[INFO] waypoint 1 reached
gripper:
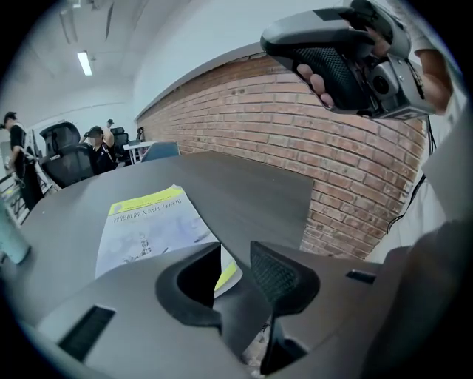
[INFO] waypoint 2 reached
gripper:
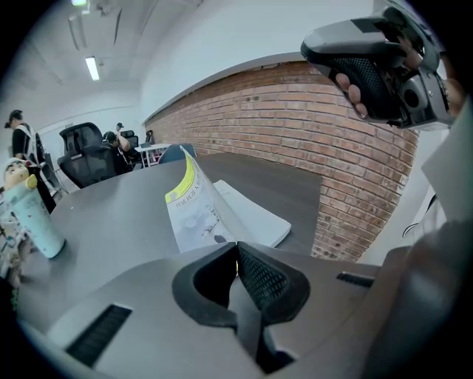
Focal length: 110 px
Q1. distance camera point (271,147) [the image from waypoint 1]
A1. Looks like 63.9 cm.

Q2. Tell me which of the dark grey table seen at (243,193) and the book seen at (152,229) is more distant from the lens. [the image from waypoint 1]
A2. The dark grey table is further.

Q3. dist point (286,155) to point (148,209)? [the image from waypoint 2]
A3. My estimate is 79.5 cm.

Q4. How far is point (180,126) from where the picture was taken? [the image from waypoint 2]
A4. About 149.0 cm.

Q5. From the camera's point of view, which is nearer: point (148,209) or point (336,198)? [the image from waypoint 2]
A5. The closer one is point (148,209).

